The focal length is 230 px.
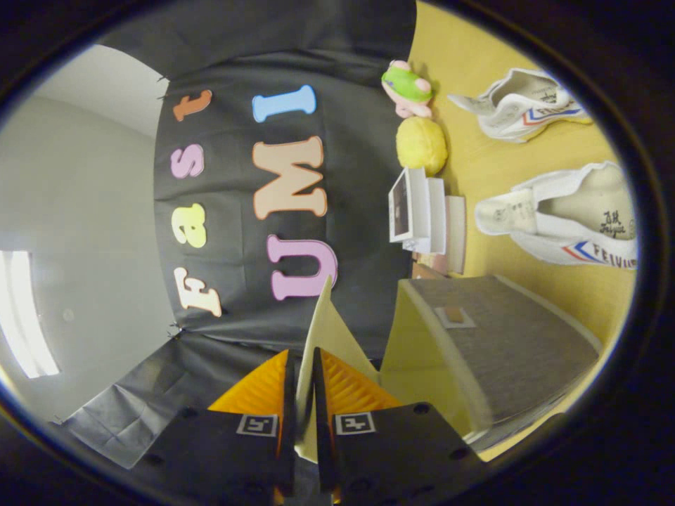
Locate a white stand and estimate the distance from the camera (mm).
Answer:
(417, 211), 469 mm

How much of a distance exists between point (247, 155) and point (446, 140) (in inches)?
32.15

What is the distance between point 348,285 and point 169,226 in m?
1.035

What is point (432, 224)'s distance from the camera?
1.500 ft

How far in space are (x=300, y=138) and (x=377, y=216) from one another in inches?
19.57

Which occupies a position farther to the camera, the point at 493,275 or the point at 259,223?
the point at 259,223

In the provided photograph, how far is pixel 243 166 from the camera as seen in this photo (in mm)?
905

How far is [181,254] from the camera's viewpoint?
106.1cm

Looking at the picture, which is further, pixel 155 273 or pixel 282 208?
pixel 155 273

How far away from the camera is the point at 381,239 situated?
945mm

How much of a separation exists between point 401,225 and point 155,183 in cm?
131.7

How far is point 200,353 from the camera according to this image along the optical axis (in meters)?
0.937

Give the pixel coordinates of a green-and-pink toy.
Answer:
[408, 88]

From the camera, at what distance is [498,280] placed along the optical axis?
304mm

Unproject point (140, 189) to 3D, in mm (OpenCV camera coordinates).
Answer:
(-1345, -544, 1116)

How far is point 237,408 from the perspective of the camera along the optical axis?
0.065 metres

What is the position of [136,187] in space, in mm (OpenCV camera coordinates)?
(-1367, -559, 1078)

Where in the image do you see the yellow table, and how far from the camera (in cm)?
[484, 169], 33.5 cm

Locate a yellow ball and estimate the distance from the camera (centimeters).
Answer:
[422, 145], 45.4 centimeters

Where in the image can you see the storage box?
(497, 352)

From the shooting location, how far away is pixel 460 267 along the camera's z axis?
453mm

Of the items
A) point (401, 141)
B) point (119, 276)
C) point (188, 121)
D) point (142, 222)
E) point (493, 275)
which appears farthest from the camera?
point (142, 222)
